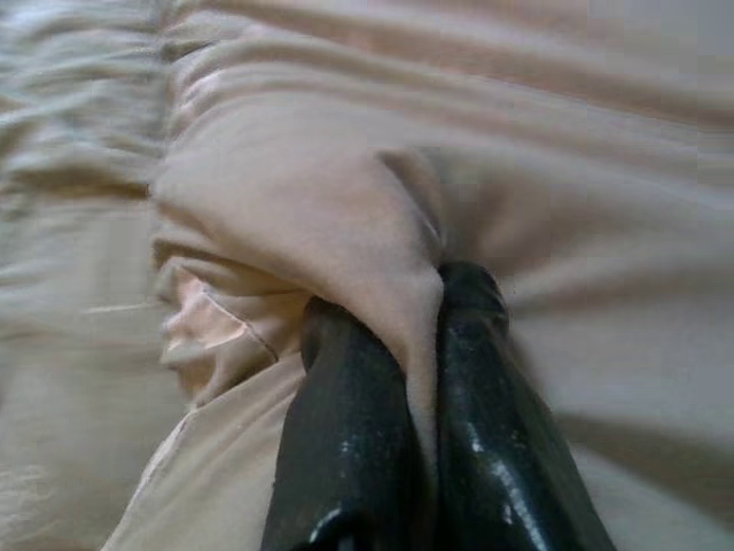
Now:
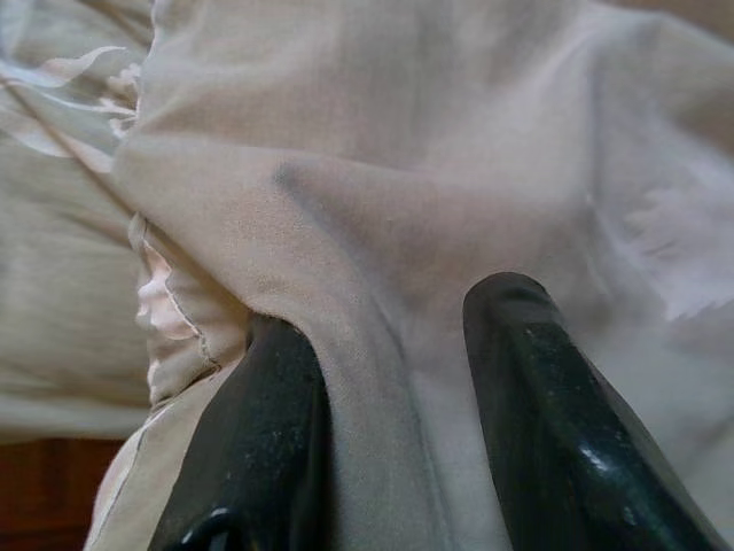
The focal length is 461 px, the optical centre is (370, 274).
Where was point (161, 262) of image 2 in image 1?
moved
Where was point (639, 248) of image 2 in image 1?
out of view
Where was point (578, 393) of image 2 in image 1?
on the gripper
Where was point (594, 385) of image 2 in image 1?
on the gripper
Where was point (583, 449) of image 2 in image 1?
on the gripper
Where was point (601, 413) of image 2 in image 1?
on the gripper
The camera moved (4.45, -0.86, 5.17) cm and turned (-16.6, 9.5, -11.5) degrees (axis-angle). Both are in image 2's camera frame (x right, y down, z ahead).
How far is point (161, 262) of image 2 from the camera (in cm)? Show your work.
Same point in image 1: it moved, so can't triangulate
Depth by eye ≈ 10.7 cm
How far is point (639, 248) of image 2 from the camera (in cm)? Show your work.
Same point in image 1: out of view, so can't triangulate
Depth by eye ≈ 12.9 cm
